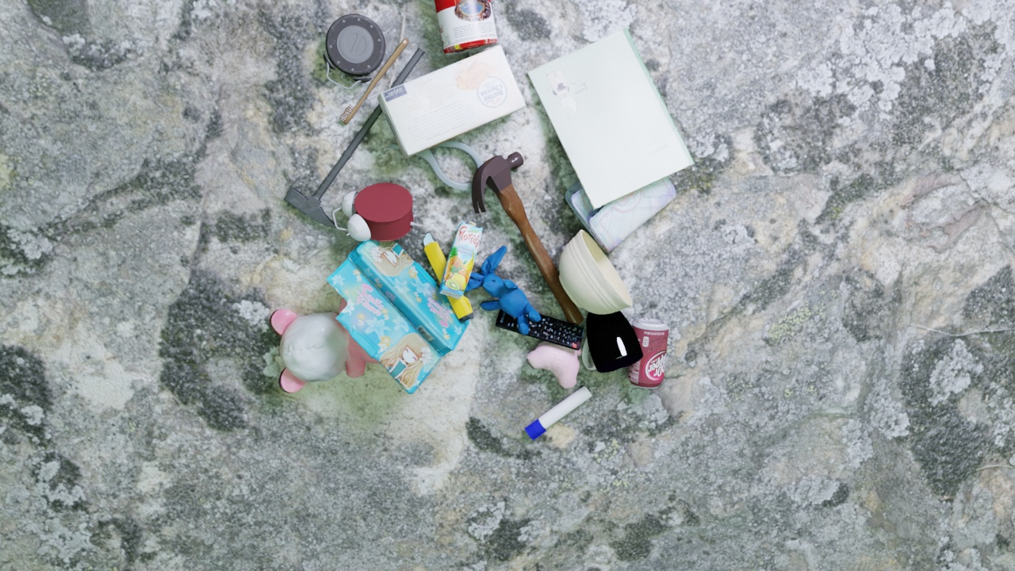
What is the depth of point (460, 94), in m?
1.111
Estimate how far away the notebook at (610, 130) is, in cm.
117.8
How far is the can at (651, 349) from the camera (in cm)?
128.1
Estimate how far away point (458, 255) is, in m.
1.180
